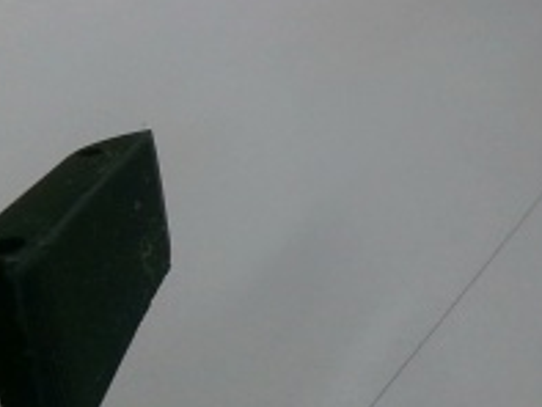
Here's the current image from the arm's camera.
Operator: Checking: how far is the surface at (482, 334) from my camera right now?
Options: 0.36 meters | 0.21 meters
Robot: 0.21 meters
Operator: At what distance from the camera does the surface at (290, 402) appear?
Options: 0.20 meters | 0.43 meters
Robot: 0.20 meters
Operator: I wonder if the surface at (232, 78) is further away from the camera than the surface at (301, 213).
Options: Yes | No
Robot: Yes
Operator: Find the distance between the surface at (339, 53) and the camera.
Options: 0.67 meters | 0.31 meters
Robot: 0.31 meters
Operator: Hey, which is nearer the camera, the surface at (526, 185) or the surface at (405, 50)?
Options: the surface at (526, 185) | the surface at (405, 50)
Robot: the surface at (526, 185)
